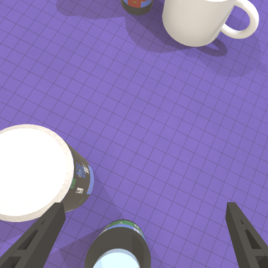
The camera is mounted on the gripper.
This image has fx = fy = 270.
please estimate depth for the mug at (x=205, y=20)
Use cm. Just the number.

30

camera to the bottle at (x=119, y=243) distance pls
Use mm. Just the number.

185

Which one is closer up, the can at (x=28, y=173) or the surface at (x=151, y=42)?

can at (x=28, y=173)

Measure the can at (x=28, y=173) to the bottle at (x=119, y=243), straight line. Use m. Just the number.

0.08

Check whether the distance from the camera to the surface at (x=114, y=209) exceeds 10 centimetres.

yes

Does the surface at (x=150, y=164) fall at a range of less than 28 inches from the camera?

yes

